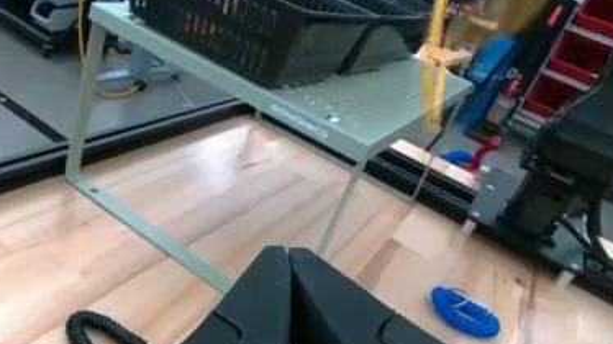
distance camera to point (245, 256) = 43.1 cm
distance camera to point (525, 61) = 372.5 cm
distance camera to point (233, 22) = 32.0 cm
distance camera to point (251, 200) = 51.2 cm
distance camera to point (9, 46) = 267.8 cm
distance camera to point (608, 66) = 55.8 cm
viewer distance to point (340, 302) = 7.9 cm
